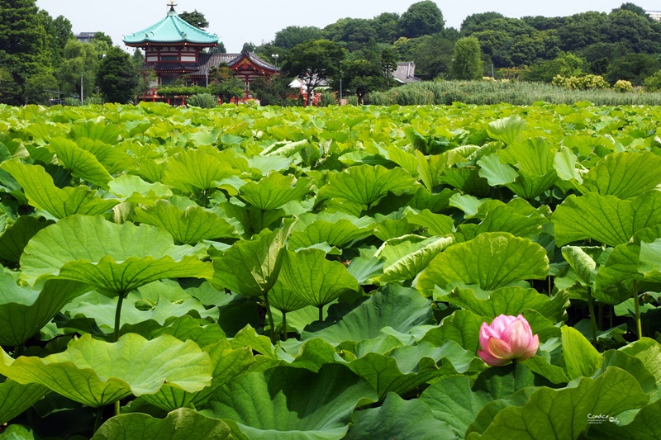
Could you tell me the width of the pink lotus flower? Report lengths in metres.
0.16
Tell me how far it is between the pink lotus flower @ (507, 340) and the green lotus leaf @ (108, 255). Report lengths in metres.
1.15
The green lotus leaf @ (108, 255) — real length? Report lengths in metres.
0.53
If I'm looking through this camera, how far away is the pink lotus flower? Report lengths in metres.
2.82
